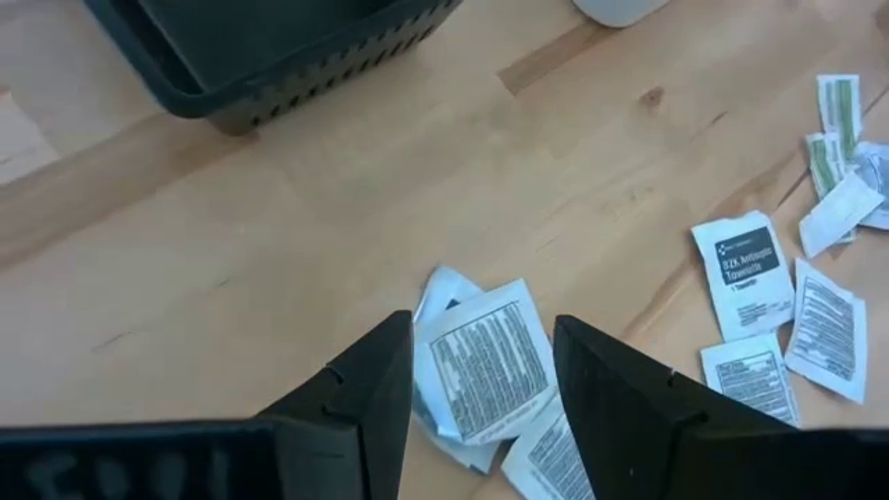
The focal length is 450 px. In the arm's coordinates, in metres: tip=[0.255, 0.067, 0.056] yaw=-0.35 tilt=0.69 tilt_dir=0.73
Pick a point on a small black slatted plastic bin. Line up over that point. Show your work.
Small black slatted plastic bin: at (232, 57)
Going straight down, the gripper lands at: (424, 342)
Gap right in the picture ≈ -0.070 m
Gap up in the picture ≈ 0.093 m
Picture right, in the arm's axes = (cos(yaw), sin(yaw)) = (cos(-0.35), sin(-0.35)) = (0.939, -0.343)
Picture up, in the arm's axes = (-sin(yaw), cos(yaw)) = (0.343, 0.939)
Move = gap right × picture right + gap up × picture up = -0.070 × (0.939, -0.343) + 0.093 × (0.343, 0.939) = (-0.034, 0.111) m
Goal = tip + move = (0.255, 0.067) + (-0.034, 0.111) = (0.221, 0.178) m
Length of the move = √((-0.034)² + 0.111²) = 0.116 m
Lined up already (within 0.02 m)? 0.116 ≥ 0.02, so no
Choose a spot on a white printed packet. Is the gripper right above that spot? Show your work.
White printed packet: at (745, 263)
Going straight down, the gripper lands at: (424, 342)
Gap right in the picture ≈ 0.155 m
Gap up in the picture ≈ 0.037 m
Picture right, in the arm's axes = (cos(yaw), sin(yaw)) = (cos(-0.35), sin(-0.35)) = (0.939, -0.343)
Picture up, in the arm's axes = (-sin(yaw), cos(yaw)) = (0.343, 0.939)
Move = gap right × picture right + gap up × picture up = 0.155 × (0.939, -0.343) + 0.037 × (0.343, 0.939) = (0.158, -0.018) m
Goal = tip + move = (0.255, 0.067) + (0.158, -0.018) = (0.413, 0.049) m
Length of the move = √(0.158² + (-0.018)²) = 0.159 m
Lined up (within 0.02 m)? 0.159 ≥ 0.02, so no
